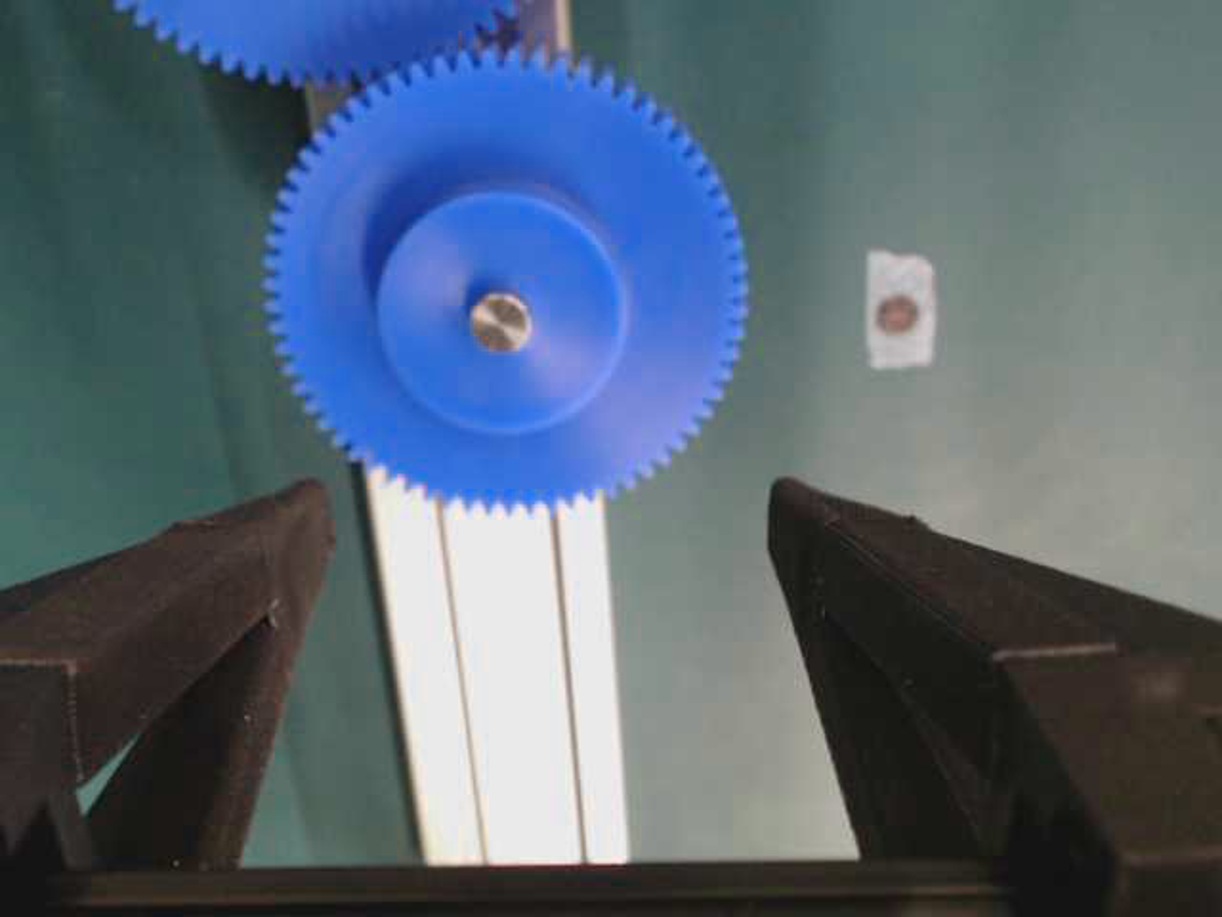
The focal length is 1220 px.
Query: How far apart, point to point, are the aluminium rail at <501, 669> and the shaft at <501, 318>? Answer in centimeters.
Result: Just about 14.5 cm.
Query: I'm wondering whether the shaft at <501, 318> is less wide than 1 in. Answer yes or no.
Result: yes
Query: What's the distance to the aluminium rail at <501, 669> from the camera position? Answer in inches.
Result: I'd say 14.2 in.
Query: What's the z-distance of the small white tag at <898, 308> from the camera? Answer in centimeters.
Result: Roughly 33.2 cm.
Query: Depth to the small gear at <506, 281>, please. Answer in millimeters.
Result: Somewhere near 249 mm.
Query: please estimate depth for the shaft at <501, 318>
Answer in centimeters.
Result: 25.0 cm, roughly.
